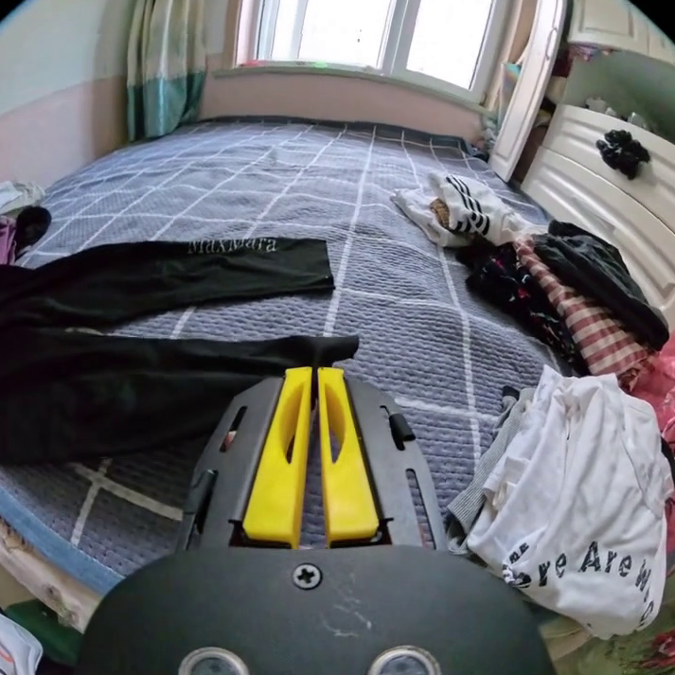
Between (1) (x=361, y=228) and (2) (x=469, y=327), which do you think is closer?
(2) (x=469, y=327)

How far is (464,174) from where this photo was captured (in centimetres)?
119.3

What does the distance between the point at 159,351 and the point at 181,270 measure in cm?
17.9

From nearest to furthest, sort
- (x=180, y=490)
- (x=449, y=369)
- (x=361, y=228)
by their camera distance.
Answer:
1. (x=180, y=490)
2. (x=449, y=369)
3. (x=361, y=228)

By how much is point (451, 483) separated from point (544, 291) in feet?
1.264

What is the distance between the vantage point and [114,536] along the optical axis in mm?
146

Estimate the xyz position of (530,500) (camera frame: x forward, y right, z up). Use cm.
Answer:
(17.7, 18.2, -14.2)

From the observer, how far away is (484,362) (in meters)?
0.353

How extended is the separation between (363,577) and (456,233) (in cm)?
65.1

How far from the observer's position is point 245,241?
1.488ft

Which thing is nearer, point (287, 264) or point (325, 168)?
point (287, 264)

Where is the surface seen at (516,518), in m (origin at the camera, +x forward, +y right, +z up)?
(0.171, 0.165, -0.155)

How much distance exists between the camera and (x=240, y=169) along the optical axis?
0.758m

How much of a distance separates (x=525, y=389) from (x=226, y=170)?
976 millimetres

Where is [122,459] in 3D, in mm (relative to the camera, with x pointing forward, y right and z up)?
(199, -223, -119)

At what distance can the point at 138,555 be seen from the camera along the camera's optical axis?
143 millimetres

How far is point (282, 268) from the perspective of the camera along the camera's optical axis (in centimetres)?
41.9

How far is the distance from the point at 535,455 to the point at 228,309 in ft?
1.328

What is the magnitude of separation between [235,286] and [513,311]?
18.69 inches

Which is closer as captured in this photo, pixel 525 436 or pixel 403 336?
pixel 525 436

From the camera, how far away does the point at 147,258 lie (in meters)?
0.398

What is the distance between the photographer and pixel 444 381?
1.059 ft

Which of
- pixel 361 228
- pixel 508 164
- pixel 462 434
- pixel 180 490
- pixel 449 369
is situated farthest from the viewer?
pixel 508 164
